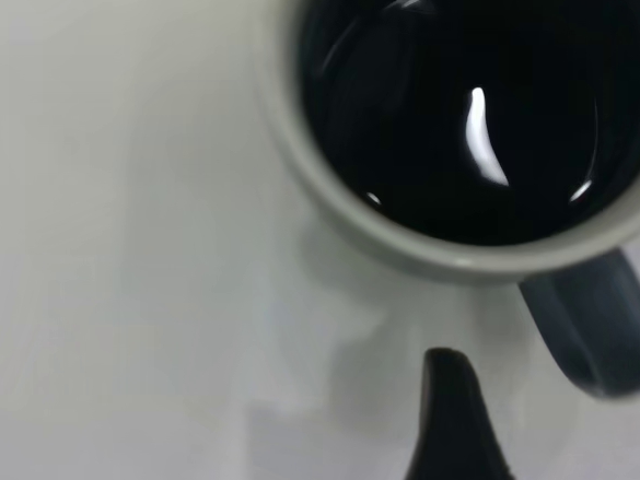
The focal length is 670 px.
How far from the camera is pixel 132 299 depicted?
23.8 cm

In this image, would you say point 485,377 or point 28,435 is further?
point 28,435

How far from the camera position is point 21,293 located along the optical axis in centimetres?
24.4

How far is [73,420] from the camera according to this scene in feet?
0.783

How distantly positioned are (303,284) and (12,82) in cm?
12.9

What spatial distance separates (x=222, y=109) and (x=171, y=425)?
0.111 m

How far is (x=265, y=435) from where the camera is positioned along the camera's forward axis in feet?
0.751

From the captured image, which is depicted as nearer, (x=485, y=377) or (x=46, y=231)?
(x=485, y=377)

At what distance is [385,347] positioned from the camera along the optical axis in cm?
22.5

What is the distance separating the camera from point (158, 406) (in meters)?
0.235

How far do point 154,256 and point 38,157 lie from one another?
2.20 inches

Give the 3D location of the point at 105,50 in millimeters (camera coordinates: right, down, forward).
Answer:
(-76, -67, 241)

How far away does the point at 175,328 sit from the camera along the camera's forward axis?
235 mm

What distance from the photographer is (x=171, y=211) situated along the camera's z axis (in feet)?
0.776

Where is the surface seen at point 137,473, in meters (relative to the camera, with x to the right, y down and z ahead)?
(-0.063, 0.081, 0.234)

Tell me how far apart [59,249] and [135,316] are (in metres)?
0.037

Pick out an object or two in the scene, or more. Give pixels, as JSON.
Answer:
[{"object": "handle", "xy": [600, 326]}, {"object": "coffee", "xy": [476, 96]}]
